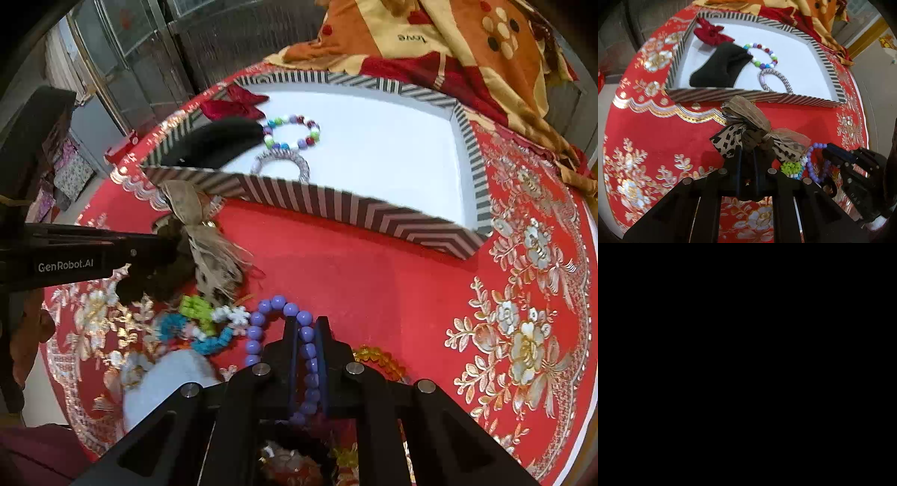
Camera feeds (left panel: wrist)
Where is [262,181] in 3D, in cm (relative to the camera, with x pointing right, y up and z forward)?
(-2.7, 5.9, 15.2)

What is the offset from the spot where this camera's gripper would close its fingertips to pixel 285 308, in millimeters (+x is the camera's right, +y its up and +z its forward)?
(-11, 10, 10)

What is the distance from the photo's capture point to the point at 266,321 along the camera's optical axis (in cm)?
14.4

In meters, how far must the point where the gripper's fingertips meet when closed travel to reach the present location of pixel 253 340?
0.033

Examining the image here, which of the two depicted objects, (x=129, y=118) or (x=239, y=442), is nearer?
(x=239, y=442)

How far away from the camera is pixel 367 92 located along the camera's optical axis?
0.241 metres

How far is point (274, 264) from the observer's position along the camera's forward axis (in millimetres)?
162

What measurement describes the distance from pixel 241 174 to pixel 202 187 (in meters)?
0.063

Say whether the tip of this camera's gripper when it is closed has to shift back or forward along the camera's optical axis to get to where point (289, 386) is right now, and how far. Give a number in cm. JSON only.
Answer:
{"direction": "back", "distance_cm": 5.6}

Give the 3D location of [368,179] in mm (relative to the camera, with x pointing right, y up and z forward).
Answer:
(58, 73, 182)

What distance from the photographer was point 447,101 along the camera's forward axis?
0.197m

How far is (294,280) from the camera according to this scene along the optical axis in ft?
0.507

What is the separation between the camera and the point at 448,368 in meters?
0.116

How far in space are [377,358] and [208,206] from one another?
0.185 m

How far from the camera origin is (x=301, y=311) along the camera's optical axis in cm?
13.5

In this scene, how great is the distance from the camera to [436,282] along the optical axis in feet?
0.463

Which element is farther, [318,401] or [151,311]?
[151,311]

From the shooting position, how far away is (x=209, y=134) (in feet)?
0.629

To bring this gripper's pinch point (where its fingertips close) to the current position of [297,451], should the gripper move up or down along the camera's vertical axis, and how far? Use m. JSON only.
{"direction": "down", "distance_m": 0.073}

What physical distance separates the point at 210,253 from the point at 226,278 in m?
0.022

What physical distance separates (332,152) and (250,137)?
8.8 centimetres

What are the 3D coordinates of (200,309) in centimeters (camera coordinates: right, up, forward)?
(-6.5, -2.8, 13.5)

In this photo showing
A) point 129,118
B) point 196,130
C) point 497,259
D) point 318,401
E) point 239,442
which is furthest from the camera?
point 129,118

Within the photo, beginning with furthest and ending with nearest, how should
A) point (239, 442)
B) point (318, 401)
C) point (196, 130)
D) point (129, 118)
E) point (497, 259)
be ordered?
point (129, 118)
point (196, 130)
point (497, 259)
point (318, 401)
point (239, 442)

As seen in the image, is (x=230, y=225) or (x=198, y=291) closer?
(x=198, y=291)

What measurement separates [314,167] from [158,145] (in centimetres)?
18.6
